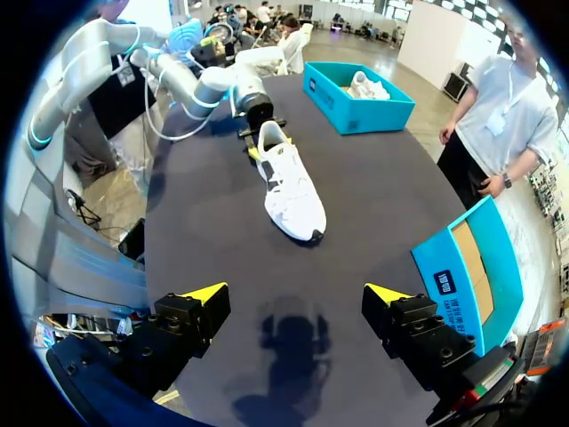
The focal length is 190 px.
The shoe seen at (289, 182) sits 37.1 centimeters from the camera.
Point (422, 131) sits 186.4 centimeters from the camera.
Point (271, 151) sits 38.2 centimeters from the camera.
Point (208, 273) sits 35.8 centimeters from the camera.
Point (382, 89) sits 54.8 centimeters from the camera.
